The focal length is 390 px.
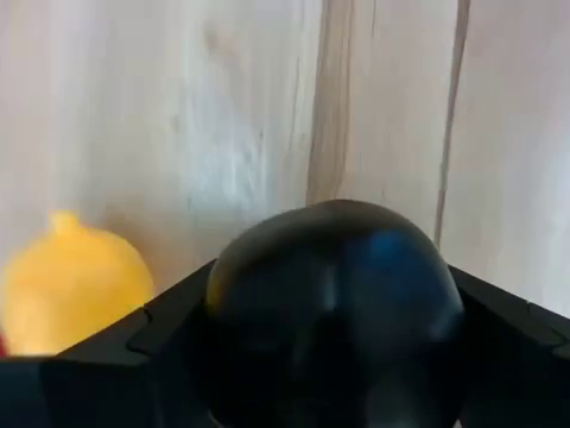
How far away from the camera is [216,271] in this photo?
0.081 meters

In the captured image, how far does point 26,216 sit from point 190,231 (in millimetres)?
55

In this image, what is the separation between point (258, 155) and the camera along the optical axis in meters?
0.127

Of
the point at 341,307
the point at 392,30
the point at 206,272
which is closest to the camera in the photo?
the point at 341,307

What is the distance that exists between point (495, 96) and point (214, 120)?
0.092 metres

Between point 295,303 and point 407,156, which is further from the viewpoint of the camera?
point 407,156

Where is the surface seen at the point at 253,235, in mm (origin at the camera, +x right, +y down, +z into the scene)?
(-7, 5, 81)

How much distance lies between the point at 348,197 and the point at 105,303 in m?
0.078

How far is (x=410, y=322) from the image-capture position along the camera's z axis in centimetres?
6.8

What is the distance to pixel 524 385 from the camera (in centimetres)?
6.3

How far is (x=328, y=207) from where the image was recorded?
8.4 cm

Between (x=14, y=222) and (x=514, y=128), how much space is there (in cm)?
16.9

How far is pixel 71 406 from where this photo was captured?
0.040m

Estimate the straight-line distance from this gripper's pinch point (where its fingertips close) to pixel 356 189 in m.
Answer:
0.034

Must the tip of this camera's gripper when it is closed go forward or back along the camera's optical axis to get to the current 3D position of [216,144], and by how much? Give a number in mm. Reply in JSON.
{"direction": "forward", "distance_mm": 18}

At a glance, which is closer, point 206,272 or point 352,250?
point 352,250

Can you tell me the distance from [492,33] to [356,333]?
0.364 ft

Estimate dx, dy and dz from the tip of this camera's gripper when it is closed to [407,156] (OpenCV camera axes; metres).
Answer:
(0.028, -0.037, 0.017)

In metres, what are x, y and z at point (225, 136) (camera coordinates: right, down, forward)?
(-0.020, -0.025, 0.127)

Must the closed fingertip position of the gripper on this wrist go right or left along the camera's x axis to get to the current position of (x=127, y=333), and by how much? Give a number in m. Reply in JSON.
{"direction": "left", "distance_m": 0.039}

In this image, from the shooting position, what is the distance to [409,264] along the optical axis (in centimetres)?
7.2

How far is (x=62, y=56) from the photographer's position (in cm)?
12.6

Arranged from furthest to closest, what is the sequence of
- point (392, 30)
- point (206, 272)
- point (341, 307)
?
point (392, 30), point (206, 272), point (341, 307)

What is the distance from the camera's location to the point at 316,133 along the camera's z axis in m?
0.126

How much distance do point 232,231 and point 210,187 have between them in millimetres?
16

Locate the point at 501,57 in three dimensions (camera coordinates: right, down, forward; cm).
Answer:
(7.0, -5.1, 12.3)

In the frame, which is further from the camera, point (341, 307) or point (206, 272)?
point (206, 272)
